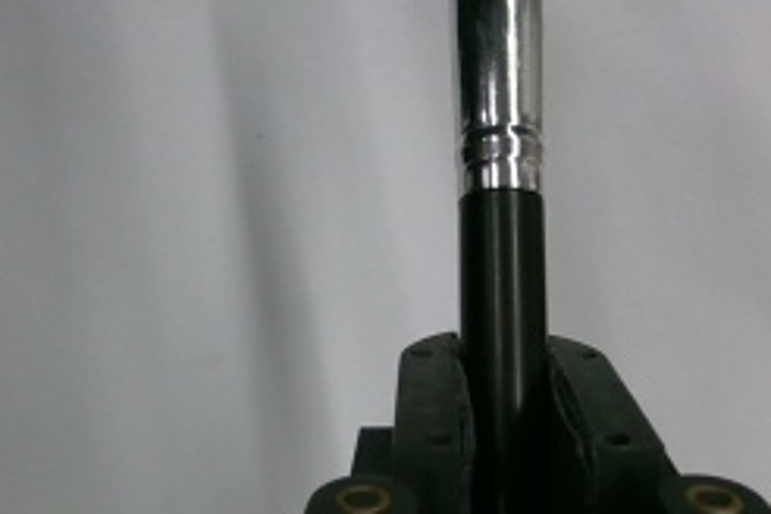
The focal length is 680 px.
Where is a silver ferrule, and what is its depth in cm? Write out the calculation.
Location: (499, 29)
Endpoints: (457, 84), (539, 83)
Size in the image = sqrt((539 - 457)^2 + (84 - 83)^2) = 82 px
True size: about 1.0 cm
Depth = focal length * true size / size in the image = 680 * 1.0 / 82 = 8.3 cm
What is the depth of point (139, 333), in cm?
16.6
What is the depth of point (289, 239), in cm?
18.4
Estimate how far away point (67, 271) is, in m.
0.163
